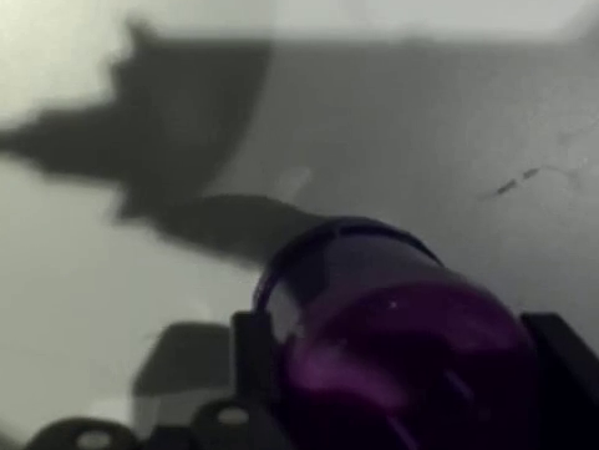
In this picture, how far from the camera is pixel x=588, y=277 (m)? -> 0.211 m.
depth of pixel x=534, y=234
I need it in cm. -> 20.7 cm.
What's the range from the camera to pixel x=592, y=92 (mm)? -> 202 mm.
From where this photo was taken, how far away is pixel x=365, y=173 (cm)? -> 19.9 cm.
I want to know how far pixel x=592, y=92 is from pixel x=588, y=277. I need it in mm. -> 41 mm.
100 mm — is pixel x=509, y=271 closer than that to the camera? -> No.
